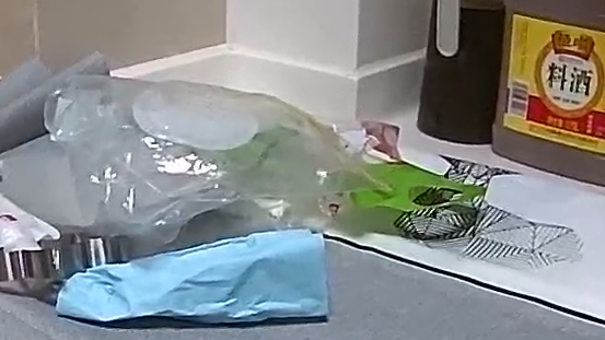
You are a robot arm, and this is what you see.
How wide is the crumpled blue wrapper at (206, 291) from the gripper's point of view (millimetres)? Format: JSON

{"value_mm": 38}

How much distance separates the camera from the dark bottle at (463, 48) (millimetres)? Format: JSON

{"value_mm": 671}

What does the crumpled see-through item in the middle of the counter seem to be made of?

It seems to be made of thin clear plastic.

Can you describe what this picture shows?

A countertop holds a crumpled clear plastic item, a folded blue wrapper and a patterned white sheet, with a dark container and a large labelled bottle standing at the back right.

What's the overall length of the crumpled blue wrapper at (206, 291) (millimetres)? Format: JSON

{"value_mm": 137}

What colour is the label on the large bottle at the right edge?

The label is mainly yellow, with some red and white.

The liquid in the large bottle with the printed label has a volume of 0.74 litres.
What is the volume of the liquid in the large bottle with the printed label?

The volume of the liquid is 0.74 litres.

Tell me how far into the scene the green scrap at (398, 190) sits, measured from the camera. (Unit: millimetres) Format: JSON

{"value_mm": 516}

